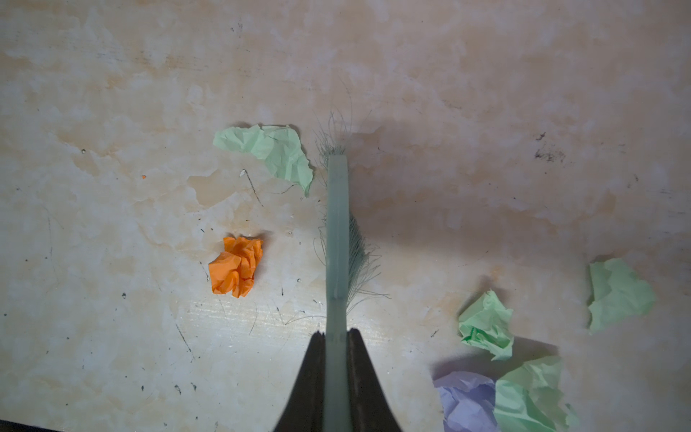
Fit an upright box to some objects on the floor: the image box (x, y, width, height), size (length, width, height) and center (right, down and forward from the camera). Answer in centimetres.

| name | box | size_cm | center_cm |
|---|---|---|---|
| crumpled orange paper | [209, 237, 53, 61] | [4.1, 3.6, 2.0] | [-9.0, 3.8, 20.0] |
| crumpled green paper | [459, 290, 55, 70] | [4.3, 3.6, 2.4] | [11.5, 8.0, 20.7] |

